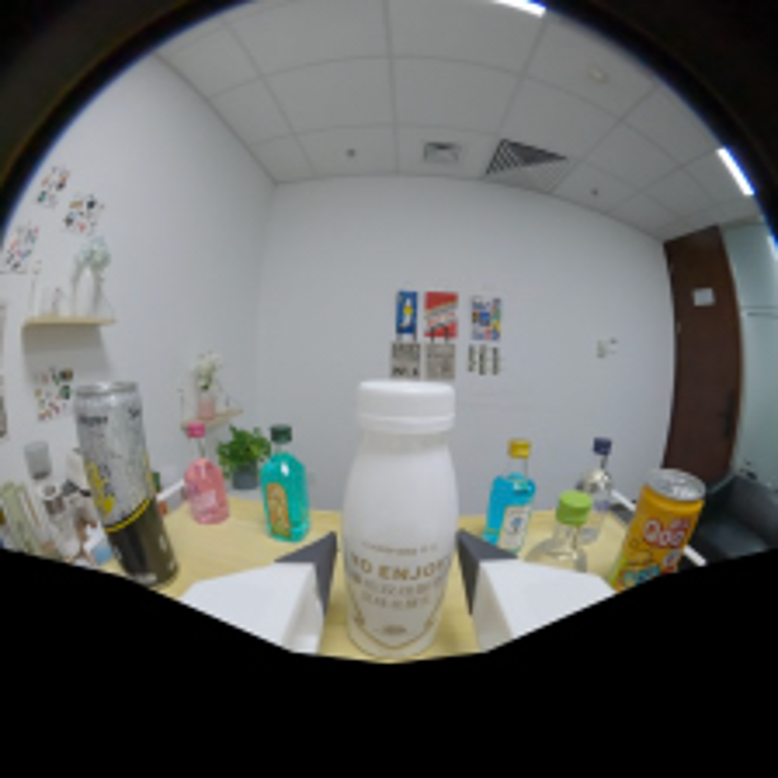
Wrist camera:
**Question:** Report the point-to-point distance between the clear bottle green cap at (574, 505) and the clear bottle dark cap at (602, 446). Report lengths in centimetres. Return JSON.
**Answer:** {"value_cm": 13.9}

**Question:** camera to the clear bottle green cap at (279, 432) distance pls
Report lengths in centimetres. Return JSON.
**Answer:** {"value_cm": 23.1}

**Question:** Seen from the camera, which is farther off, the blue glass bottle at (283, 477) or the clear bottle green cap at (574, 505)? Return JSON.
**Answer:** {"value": "blue glass bottle"}

